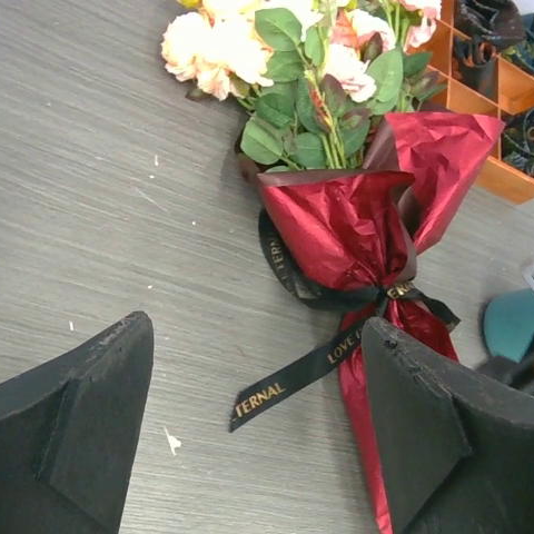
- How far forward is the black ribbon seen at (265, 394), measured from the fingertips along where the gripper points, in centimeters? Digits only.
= 10.5
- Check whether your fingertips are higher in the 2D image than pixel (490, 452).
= yes
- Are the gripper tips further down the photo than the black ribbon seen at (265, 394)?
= no
